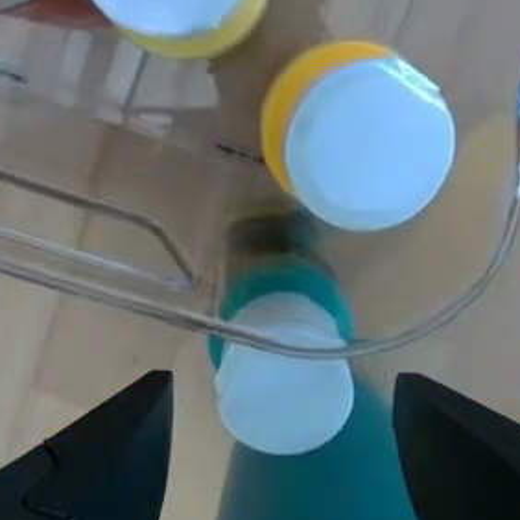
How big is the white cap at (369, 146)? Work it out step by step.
Real span ≈ 2.7 cm
Endpoints: (307, 208), (433, 83)
Span in the image = √((433 - 307)² + (208 - 83)²) = 177 px
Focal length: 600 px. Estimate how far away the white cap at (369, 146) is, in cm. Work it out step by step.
Depth = focal length × real span / span in the image = 600 × 2.7 / 177 = 9.2 cm
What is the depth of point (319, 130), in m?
0.09
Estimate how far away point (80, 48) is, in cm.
18.7
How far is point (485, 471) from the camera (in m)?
0.07
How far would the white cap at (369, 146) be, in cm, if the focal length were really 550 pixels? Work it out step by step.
Depth = focal length × real span / span in the image = 550 × 2.7 / 177 = 8.4 cm
